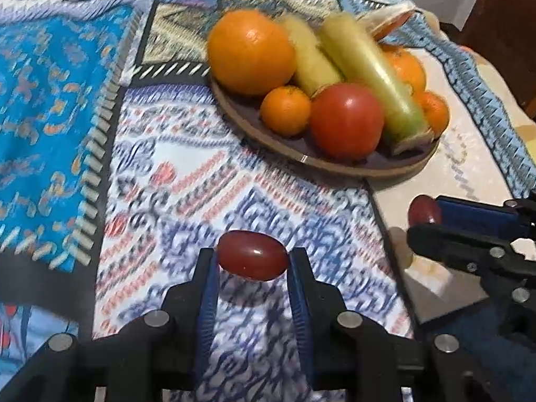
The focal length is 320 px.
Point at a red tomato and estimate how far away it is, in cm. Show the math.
Location: (346, 117)
Edge pixels: (346, 83), (346, 160)
Size in the image = 160 - 83 = 77 px
Real size ~ 4.9 cm
Depth = focal length * real size / size in the image = 320 * 4.9 / 77 = 20.4 cm
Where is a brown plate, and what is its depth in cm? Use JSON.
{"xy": [244, 111], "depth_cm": 22.2}
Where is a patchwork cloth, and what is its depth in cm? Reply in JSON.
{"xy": [51, 167], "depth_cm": 18.1}
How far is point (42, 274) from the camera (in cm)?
13.0
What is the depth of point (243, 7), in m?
0.35
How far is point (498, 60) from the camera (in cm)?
152.9
